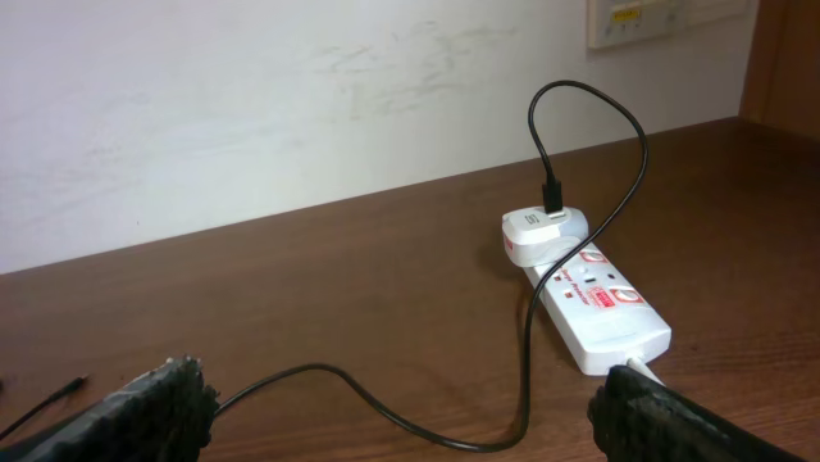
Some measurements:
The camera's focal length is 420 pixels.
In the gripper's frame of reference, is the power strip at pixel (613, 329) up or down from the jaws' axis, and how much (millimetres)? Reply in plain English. Shift 109 millimetres down.
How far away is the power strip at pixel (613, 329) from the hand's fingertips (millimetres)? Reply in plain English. approx 239 millimetres
